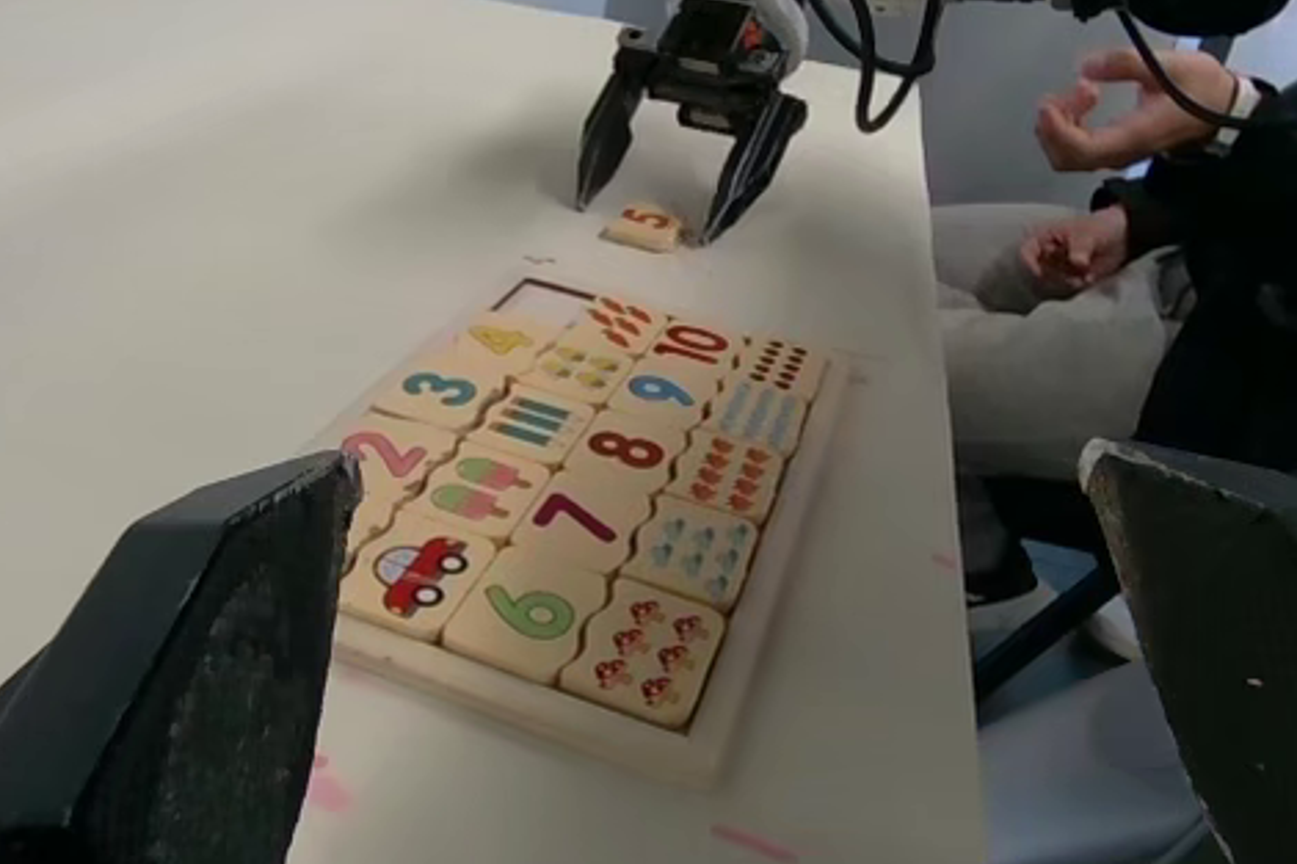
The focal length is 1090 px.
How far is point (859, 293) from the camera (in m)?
0.444
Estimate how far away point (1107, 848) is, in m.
0.413
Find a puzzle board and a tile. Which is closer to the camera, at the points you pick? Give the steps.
Puzzle board: pixel (589, 465), depth ~ 29.8 cm
Tile: pixel (522, 619), depth ~ 24.2 cm
Depths: 24.2 < 29.8
Closer to the camera: tile
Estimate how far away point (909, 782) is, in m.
0.224
